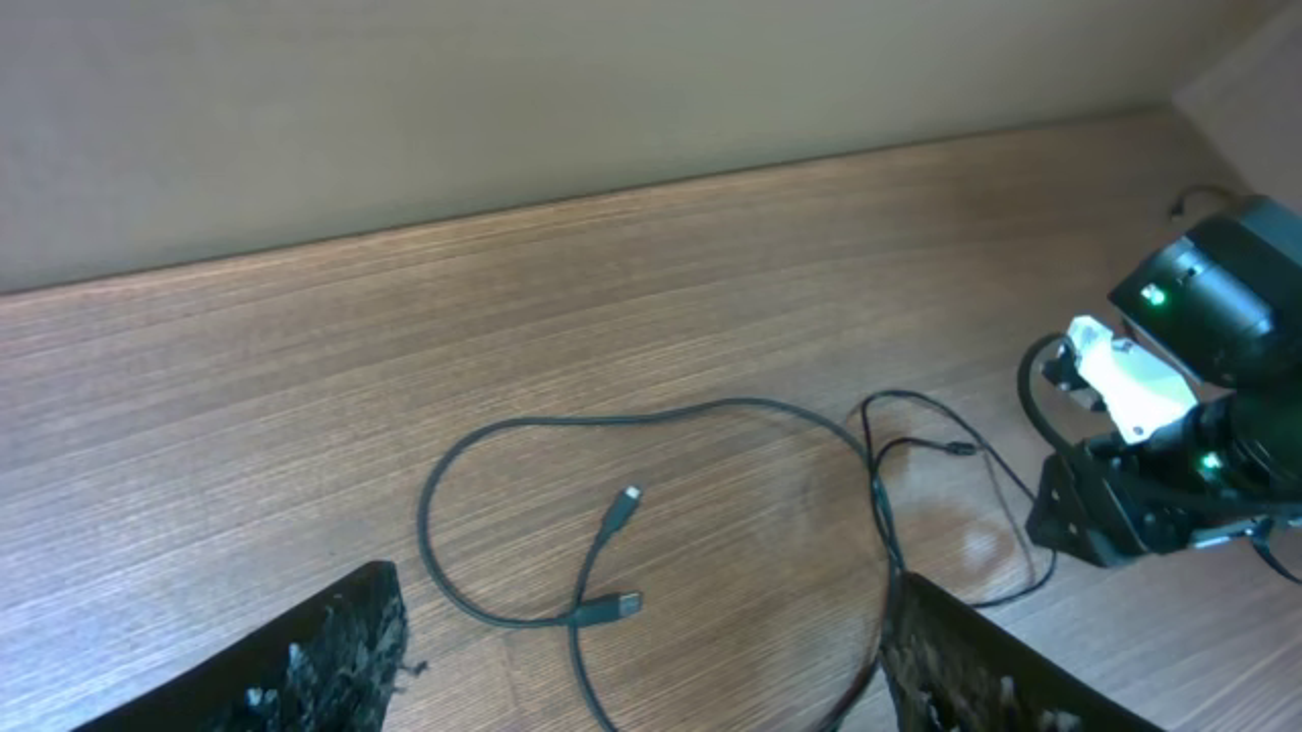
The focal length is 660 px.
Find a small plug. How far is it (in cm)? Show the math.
Position in the image: (607, 608)
Endpoints: (571, 617), (640, 600)
Size in the image = √((640 − 571)² + (617 − 600)²) = 71 px
True size ≈ 4.1 cm
Distance = focal length × true size / size in the image = 660 × 4.1 / 71 = 38.1 cm
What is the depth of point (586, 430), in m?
0.43
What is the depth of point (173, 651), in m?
0.33
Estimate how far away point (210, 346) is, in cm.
39.8
